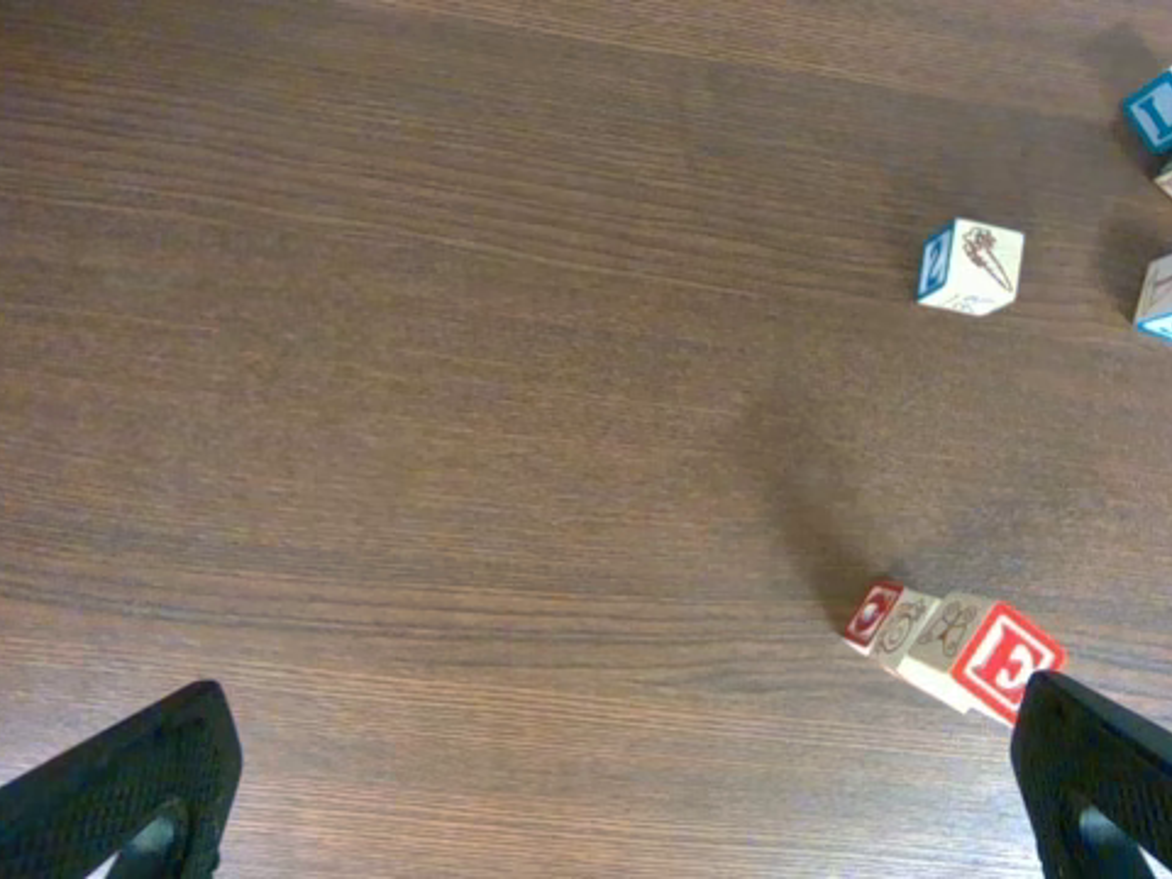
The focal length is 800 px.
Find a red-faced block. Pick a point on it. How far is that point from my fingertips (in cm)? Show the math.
Where the fingertips would meet: pixel (622, 723), depth ~ 9.5 cm
Red-faced block: pixel (882, 596), depth ~ 32.3 cm
Ahead = object depth - fingertip depth = 32.3 - 9.5 = 22.8 cm
Right of the fingertips ~ 10.4 cm
Down from the fingertips ~ 2.9 cm
Total distance = sqrt(ahead**2 + right**2 + down**2) = sqrt(22.8**2 + 10.4**2 + 2.9**2) = 25.2 cm
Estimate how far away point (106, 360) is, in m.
0.322
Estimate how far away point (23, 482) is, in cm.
31.5
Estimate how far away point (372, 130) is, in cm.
34.0
